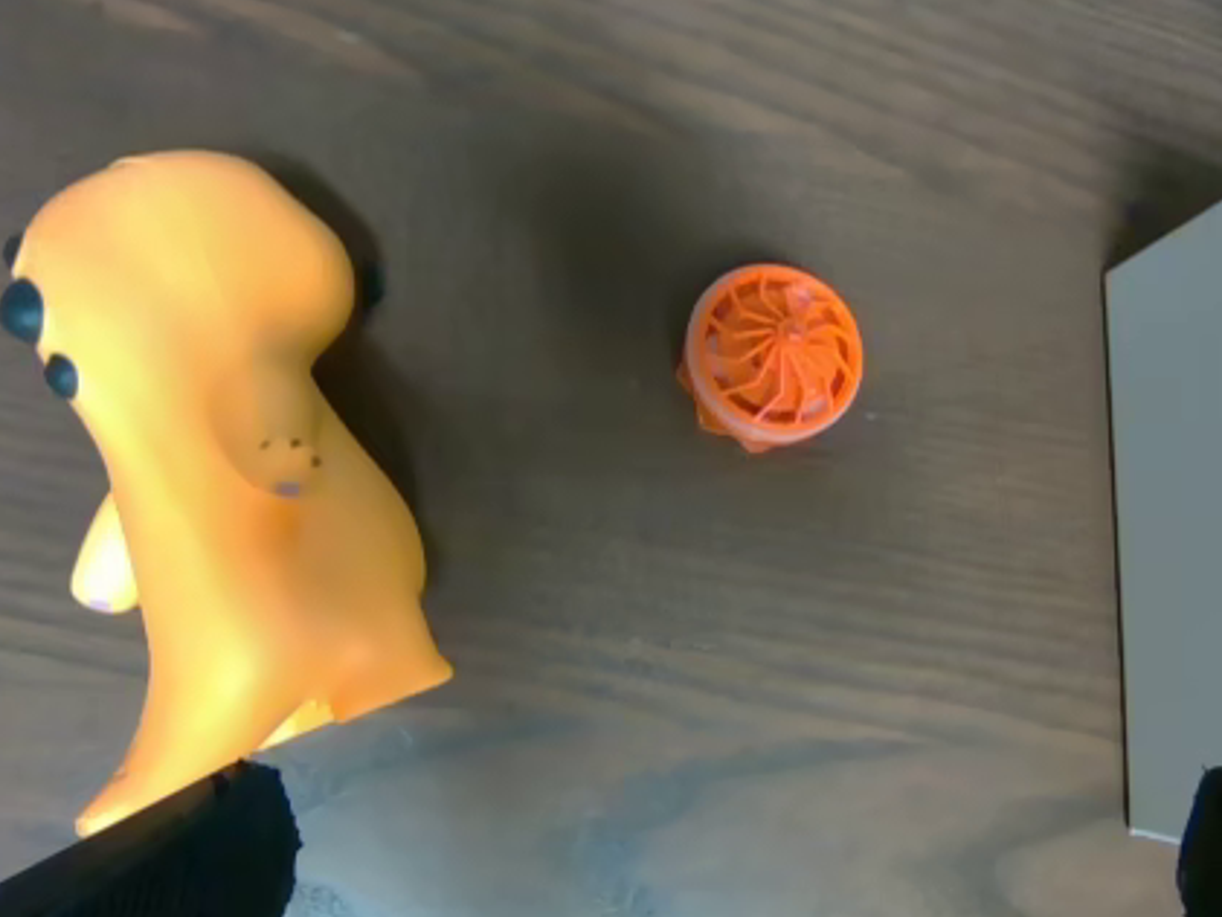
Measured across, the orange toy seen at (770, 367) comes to 52 mm.
